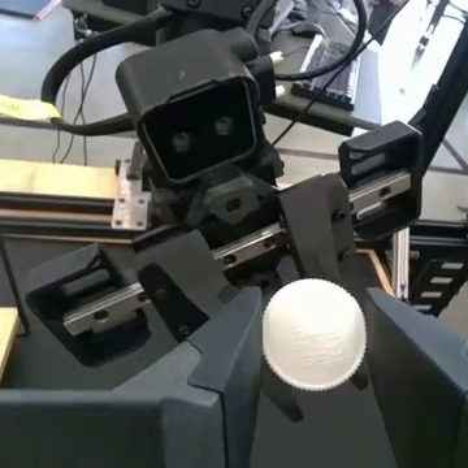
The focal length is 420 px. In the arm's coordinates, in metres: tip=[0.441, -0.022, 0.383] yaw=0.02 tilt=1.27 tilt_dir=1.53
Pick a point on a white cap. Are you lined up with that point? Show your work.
White cap: pixel (312, 333)
Where the gripper would land if it went straight down: (312, 311)
Offset right in the picture: about -0.003 m
Offset up in the picture: about -0.013 m
Picture right, in the arm's axes = (cos(yaw), sin(yaw)) = (cos(0.02), sin(0.02)) = (1.000, 0.020)
Picture up, in the arm's axes = (-sin(yaw), cos(yaw)) = (-0.020, 1.000)
Move = offset right * picture right + offset up * picture up = -0.003 * (1.000, 0.020) + (-0.013) * (-0.020, 1.000) = (-0.003, -0.013) m
New position = tip + move = (0.441, -0.022) + (-0.003, -0.013) = (0.438, -0.035) m
Distance to move = sqrt((-0.003)^2 + (-0.013)^2) = 0.013 m
Lined up (within 0.02 m)? 0.013 < 0.02, so yes
